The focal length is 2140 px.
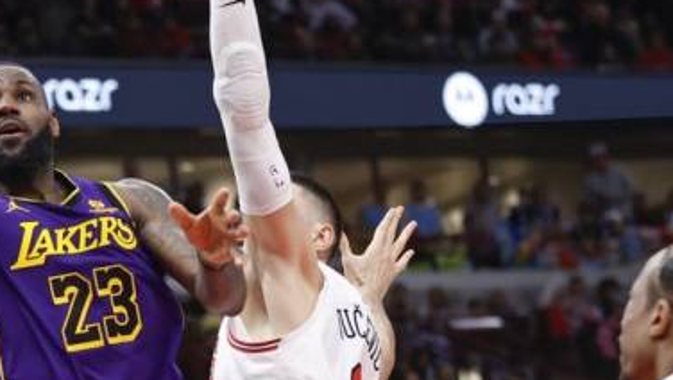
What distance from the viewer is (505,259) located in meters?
26.3

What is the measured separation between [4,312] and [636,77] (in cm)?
1981

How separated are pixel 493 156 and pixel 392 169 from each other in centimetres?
154

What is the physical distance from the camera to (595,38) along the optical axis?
1058 inches

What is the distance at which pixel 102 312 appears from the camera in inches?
238

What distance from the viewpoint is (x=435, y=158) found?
97.7 feet

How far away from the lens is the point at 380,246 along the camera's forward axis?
24.7 feet

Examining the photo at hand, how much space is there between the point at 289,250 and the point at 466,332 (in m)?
18.0

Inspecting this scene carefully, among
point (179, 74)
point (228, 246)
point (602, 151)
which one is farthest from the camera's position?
point (602, 151)

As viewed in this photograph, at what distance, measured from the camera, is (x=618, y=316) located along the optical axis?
2411 centimetres

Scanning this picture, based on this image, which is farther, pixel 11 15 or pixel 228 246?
pixel 11 15

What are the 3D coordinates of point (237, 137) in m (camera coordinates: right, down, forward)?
(-0.29, -0.15, 6.19)

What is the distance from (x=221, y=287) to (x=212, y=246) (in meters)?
0.16

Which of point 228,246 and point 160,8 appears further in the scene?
point 160,8

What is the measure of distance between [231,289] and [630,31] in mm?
21903

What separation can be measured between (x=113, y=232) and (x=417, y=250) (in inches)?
764

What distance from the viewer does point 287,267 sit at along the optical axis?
637 cm

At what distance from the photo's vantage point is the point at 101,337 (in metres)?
6.02

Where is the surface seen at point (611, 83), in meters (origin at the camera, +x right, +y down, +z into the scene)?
(3.14, -1.22, 24.89)

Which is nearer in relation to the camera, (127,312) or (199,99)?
(127,312)

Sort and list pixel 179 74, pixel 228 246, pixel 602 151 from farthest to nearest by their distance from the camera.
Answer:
pixel 602 151, pixel 179 74, pixel 228 246

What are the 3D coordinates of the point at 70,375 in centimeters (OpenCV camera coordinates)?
(-74, 52, 595)

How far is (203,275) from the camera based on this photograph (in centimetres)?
598
